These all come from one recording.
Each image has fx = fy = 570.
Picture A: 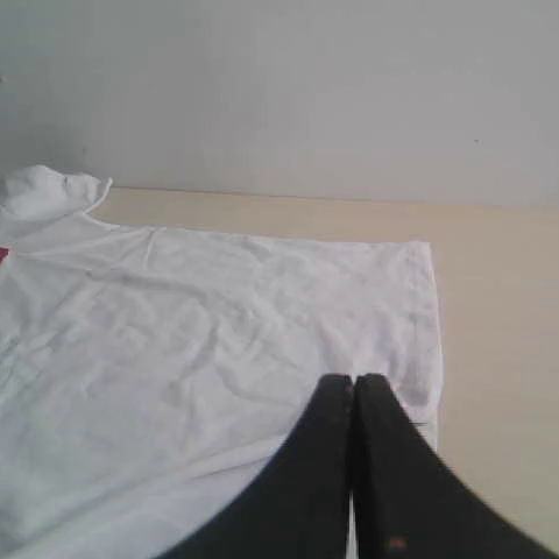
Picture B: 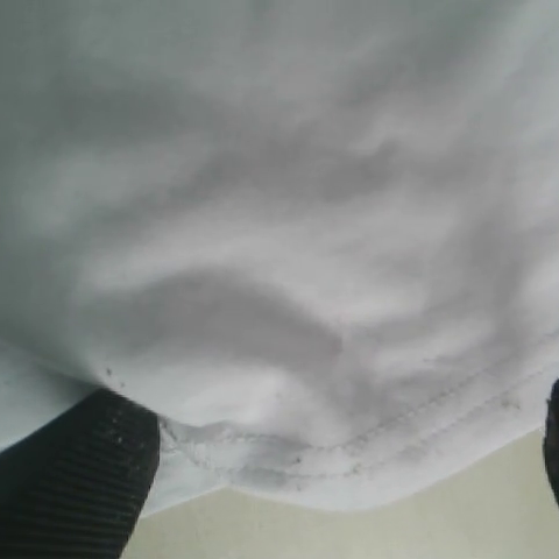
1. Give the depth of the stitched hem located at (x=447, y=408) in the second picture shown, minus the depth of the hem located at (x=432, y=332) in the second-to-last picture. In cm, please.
-32.9 centimeters
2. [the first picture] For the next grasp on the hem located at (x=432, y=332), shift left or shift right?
right
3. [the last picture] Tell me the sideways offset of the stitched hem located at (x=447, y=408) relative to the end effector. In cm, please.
2.3 centimeters right
